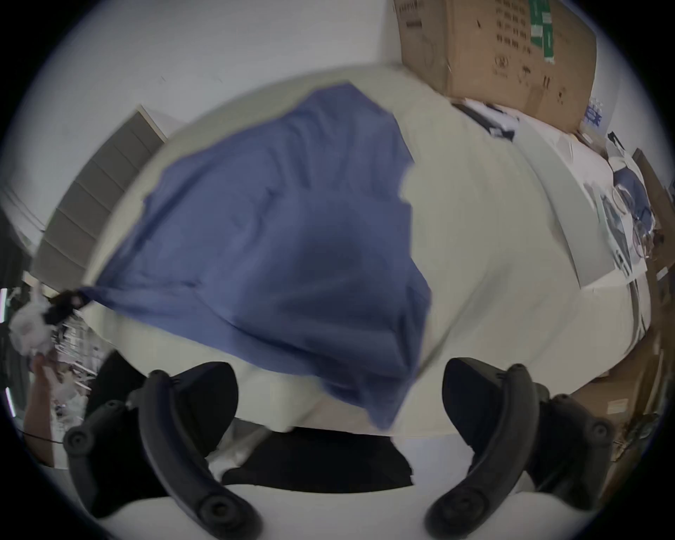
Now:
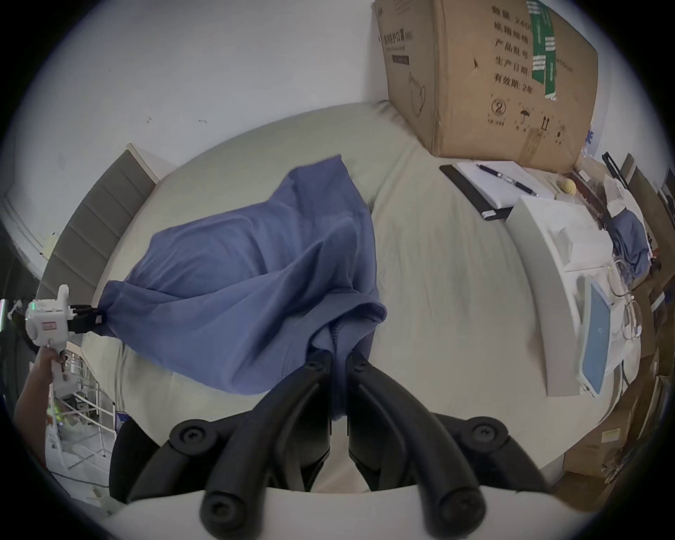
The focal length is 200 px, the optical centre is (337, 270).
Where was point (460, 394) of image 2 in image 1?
[498, 260]
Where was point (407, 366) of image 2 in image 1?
[438, 225]
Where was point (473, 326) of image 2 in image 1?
[496, 201]
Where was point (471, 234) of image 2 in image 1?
[482, 142]
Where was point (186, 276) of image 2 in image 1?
[198, 181]
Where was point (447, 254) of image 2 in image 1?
[461, 149]
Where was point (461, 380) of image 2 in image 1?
[496, 246]
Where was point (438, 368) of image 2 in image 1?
[471, 231]
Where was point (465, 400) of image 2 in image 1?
[505, 267]
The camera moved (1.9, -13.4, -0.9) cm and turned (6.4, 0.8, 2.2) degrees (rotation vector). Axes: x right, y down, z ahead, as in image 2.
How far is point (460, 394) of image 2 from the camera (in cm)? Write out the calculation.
In image 1: (498, 260)
Lens distortion: too large to triangulate
Depth by eye: about 16.4 cm
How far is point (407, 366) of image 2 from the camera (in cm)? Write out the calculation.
In image 1: (438, 225)
Lens distortion: too large to triangulate
Depth by eye: about 19.4 cm
